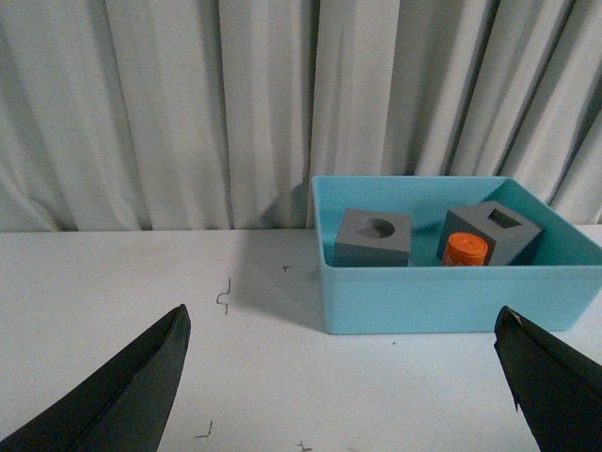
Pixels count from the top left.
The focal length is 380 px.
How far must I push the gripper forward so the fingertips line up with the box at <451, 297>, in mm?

236

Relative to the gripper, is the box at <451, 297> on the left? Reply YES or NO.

NO

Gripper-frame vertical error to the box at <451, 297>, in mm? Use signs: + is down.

194

